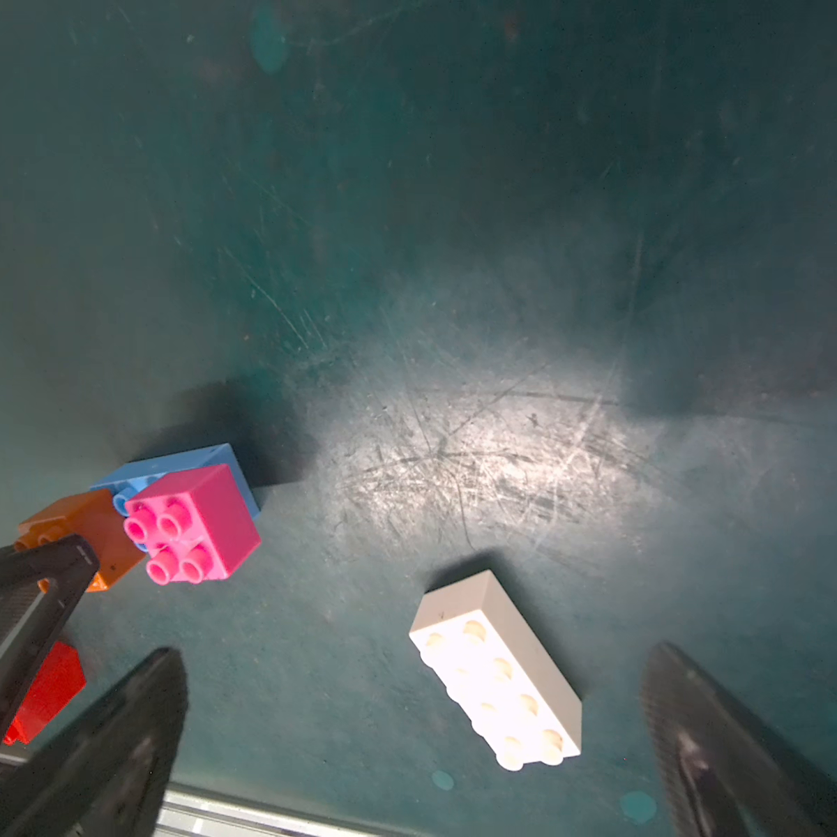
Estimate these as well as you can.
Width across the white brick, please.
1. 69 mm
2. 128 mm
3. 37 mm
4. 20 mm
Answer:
3
